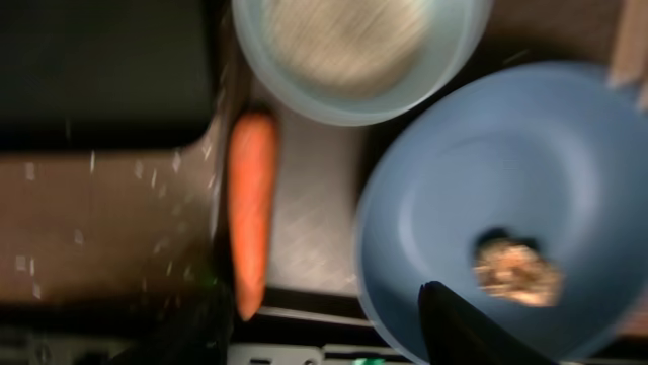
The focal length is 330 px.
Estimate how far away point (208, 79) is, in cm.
21.0
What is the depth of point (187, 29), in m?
0.20
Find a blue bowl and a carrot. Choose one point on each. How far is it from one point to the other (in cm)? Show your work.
Blue bowl: pixel (518, 160), depth: about 23.3 cm
Carrot: pixel (255, 138), depth: about 20.1 cm
Gap across the image: about 18.1 cm
Depth gap = 23.3 - 20.1 = 3.2 cm
Straight-line distance = sqrt(gap across the image^2 + depth gap^2) = sqrt(18.1^2 + 3.2^2) = 18.4 cm
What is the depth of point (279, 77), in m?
0.19
